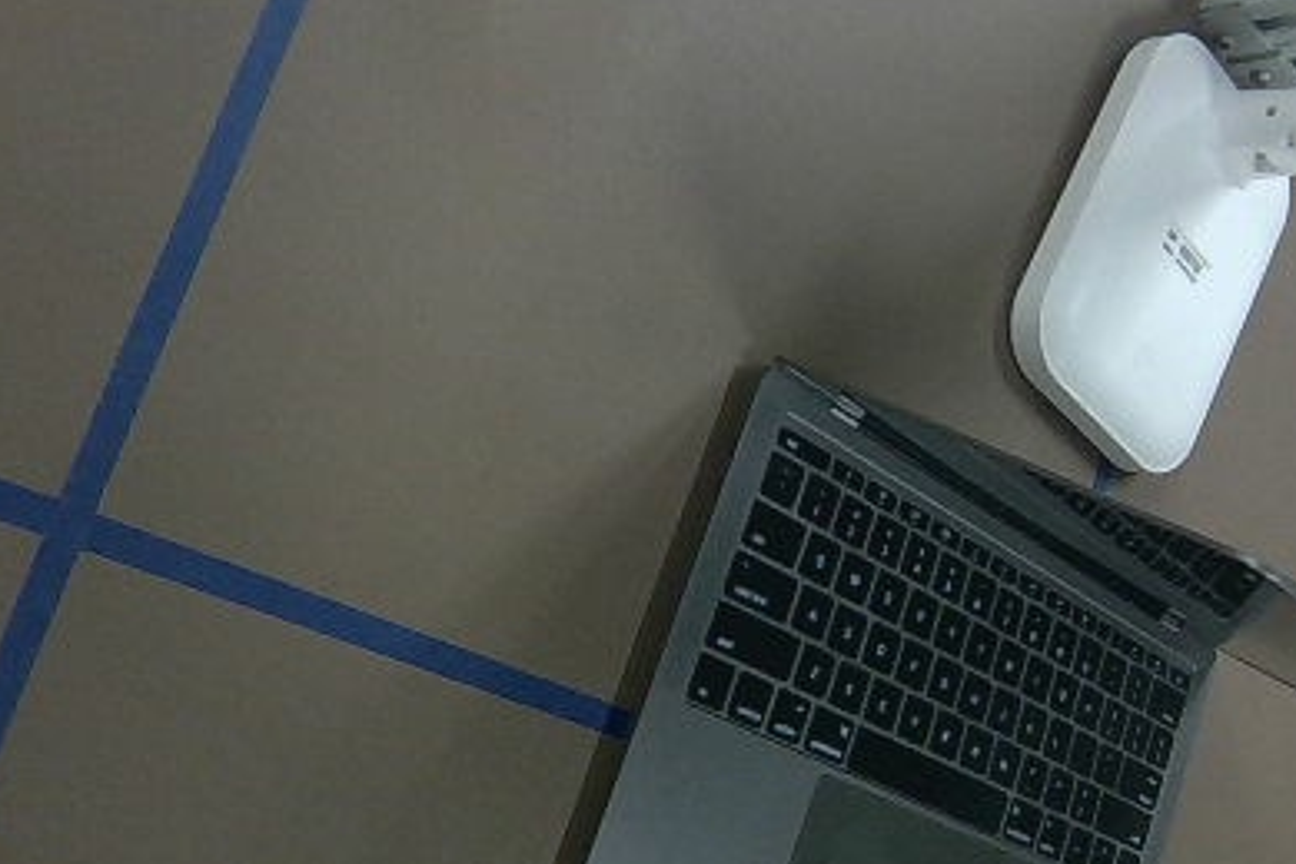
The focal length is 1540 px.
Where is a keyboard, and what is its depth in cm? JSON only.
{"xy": [878, 643], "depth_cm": 56.9}
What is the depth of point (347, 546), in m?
0.447
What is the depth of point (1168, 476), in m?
0.690
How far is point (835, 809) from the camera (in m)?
0.560
